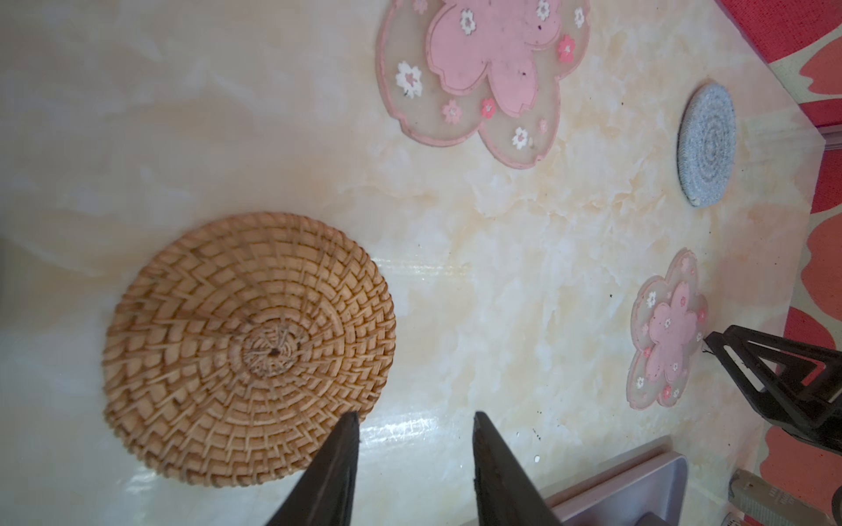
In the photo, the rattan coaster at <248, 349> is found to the left of the gripper.
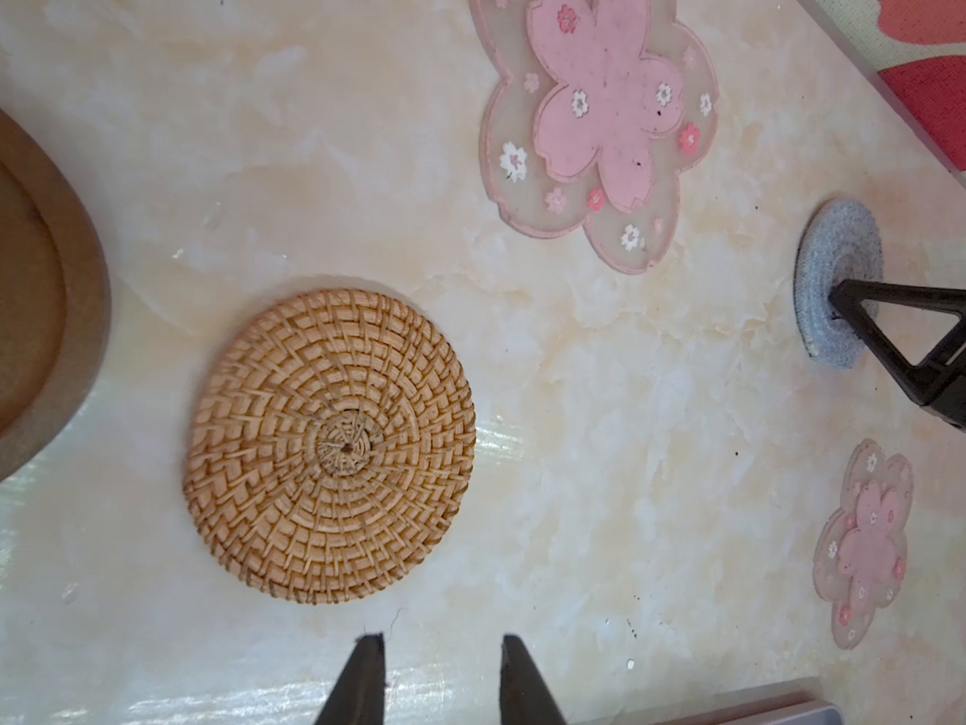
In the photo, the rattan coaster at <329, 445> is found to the left of the gripper.
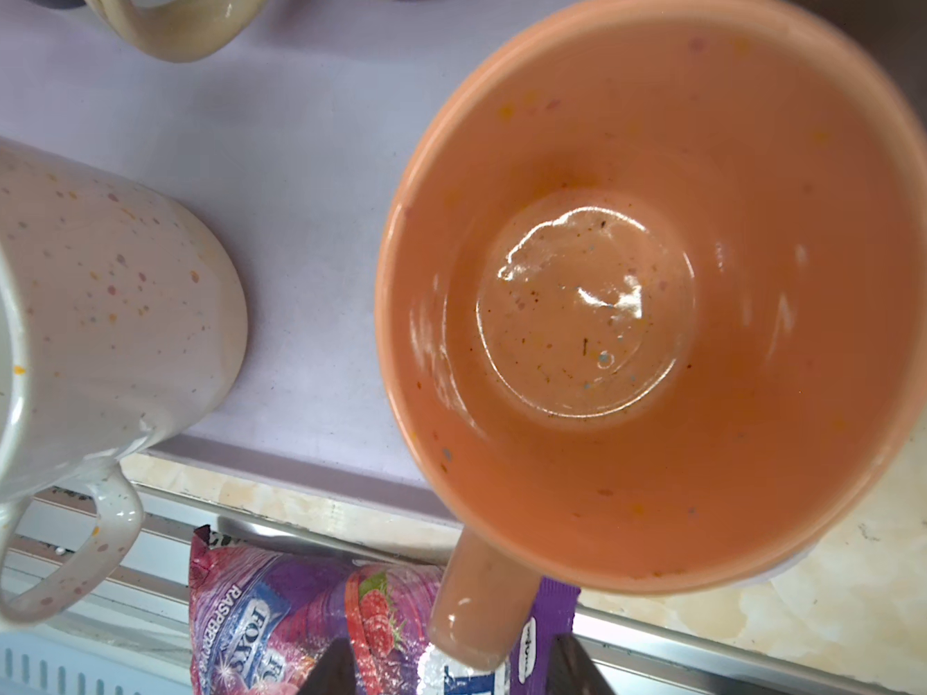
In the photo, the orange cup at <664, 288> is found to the right of the gripper.
